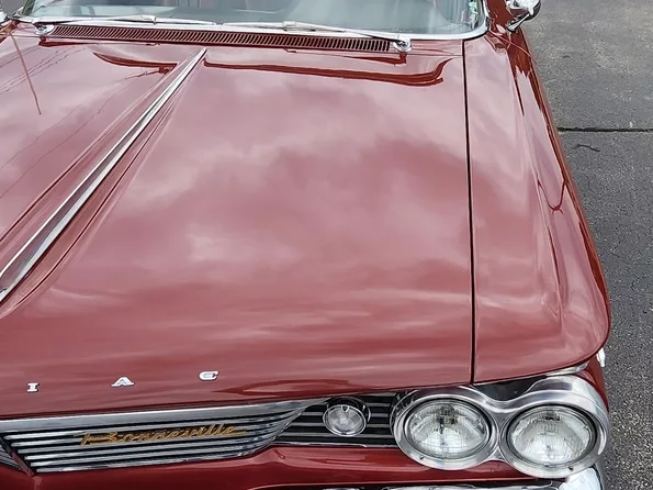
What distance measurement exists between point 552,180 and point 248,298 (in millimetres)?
898

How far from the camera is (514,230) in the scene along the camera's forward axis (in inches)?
63.4

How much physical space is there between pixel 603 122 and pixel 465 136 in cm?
324

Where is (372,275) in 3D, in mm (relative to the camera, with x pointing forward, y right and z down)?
(1488, 100, 60)

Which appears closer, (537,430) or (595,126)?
(537,430)

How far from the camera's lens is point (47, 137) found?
1993 mm

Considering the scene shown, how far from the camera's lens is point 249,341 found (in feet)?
4.54

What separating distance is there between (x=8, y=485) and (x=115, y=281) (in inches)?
18.1

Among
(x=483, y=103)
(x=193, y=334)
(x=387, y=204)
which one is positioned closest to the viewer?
(x=193, y=334)

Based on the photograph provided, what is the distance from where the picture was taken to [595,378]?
1.46 meters

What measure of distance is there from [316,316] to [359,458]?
0.33 meters

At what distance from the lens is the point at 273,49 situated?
8.06ft

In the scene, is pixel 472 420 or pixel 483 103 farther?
pixel 483 103

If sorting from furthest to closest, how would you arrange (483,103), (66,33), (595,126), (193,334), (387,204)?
1. (595,126)
2. (66,33)
3. (483,103)
4. (387,204)
5. (193,334)

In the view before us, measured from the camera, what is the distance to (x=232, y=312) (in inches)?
56.1

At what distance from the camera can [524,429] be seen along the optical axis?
1445mm

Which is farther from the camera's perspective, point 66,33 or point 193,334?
point 66,33

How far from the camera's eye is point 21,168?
1.87 m

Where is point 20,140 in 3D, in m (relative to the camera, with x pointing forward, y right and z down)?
(1.99, -0.82, -0.29)

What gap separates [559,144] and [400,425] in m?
1.14

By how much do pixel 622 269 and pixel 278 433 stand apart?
7.56ft

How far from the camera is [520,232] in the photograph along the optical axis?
5.26 feet

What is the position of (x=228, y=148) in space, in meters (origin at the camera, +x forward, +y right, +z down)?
(1.92, -0.25, -0.26)
